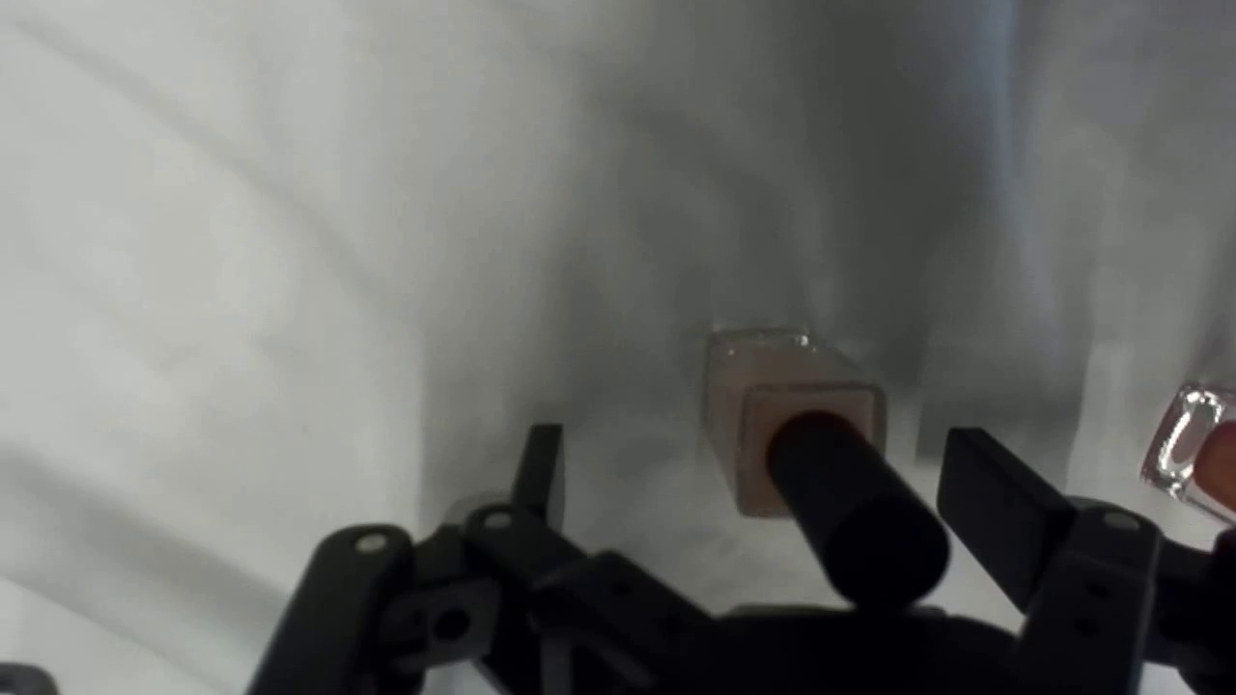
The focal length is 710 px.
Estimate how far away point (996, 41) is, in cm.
14.9
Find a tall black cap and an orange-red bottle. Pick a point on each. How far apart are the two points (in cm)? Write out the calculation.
Tall black cap: pixel (859, 513), depth: about 9.3 cm
Orange-red bottle: pixel (1188, 445), depth: about 16.9 cm
Difference across the image: about 10.3 cm
Depth difference = 16.9 - 9.3 = 7.6 cm
Straight-line distance = sqrt(difference across the image^2 + depth difference^2) = sqrt(10.3^2 + 7.6^2) = 12.8 cm
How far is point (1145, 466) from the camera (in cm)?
17.5
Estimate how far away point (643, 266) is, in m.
0.160
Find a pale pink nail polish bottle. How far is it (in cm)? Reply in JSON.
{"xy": [763, 416], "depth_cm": 12.5}
